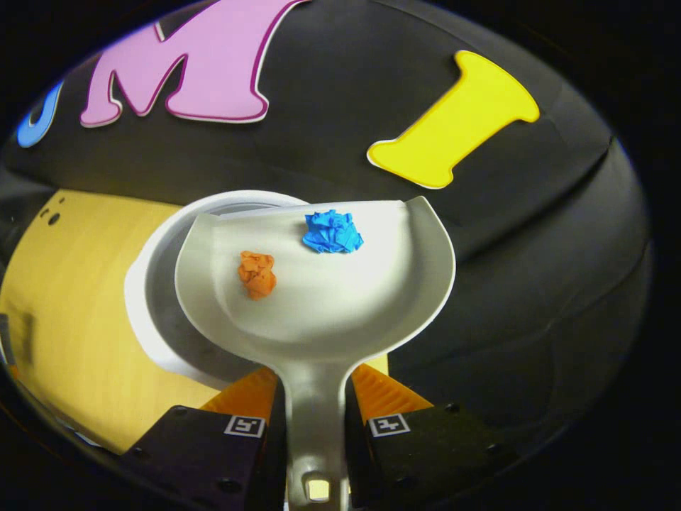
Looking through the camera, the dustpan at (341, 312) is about 0.163m away.
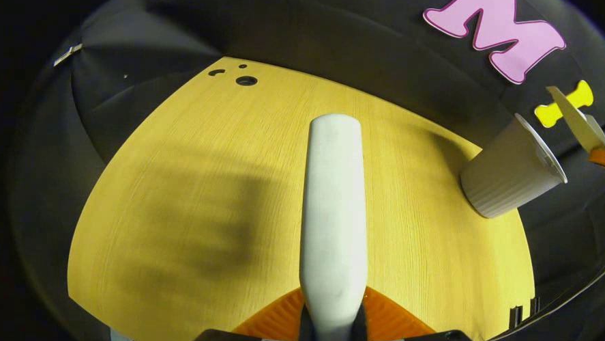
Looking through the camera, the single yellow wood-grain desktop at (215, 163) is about 0.339m away.
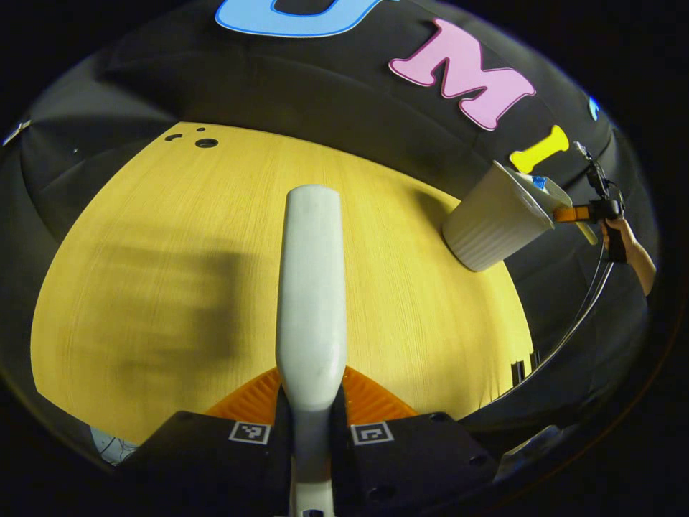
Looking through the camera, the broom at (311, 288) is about 0.111m away.
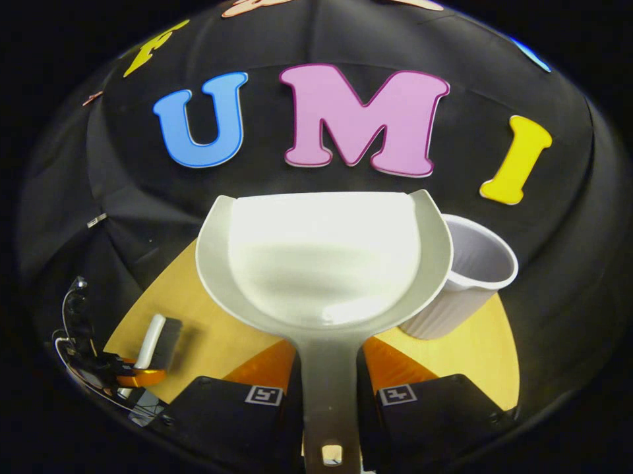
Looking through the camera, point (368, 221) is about 0.187m away.
